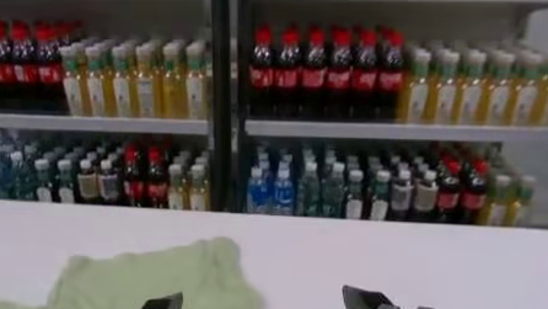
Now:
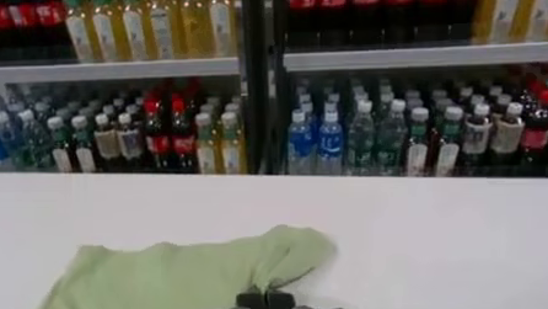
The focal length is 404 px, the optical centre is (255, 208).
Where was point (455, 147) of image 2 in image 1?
[384, 203]
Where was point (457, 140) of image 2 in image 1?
[386, 198]
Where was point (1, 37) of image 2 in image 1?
[4, 89]
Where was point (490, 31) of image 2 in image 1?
[407, 115]
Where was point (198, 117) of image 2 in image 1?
[171, 167]
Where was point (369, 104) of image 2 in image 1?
[315, 164]
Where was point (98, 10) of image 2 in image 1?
[92, 74]
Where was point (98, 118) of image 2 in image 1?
[82, 163]
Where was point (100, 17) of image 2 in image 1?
[93, 80]
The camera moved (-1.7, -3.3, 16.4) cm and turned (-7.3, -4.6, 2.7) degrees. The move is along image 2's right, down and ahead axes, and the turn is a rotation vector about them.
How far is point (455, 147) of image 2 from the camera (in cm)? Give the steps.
In image 1: (384, 203)
Lens distortion: small
Without the rotation = (384, 203) rotated by (7.3, 4.6, -2.7) degrees = (421, 143)
Disparity in x = 421 − 455 = -34 px
Pixels from centre = 421 − 255 = 166 px
Depth = (focal length × move right − pixels from centre × move ahead) ÷ disparity = (404 × (-1.7) − 166 × 16.4) ÷ (-34) = (-686.8 − 2722.4) ÷ (-34) = -3409.2 ÷ (-34) = 100.3 cm
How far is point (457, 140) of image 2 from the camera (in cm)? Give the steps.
In image 1: (386, 198)
Lens distortion: small
Without the rotation = (386, 198) rotated by (7.3, 4.6, -2.7) degrees = (423, 138)
Disparity in x = 423 − 457 = -34 px
Pixels from centre = 423 − 255 = 168 px
Depth = (focal length × move right − pixels from centre × move ahead) ÷ disparity = (404 × (-1.7) − 168 × 16.4) ÷ (-34) = (-686.8 − 2755.2) ÷ (-34) = -3442 ÷ (-34) = 101.2 cm
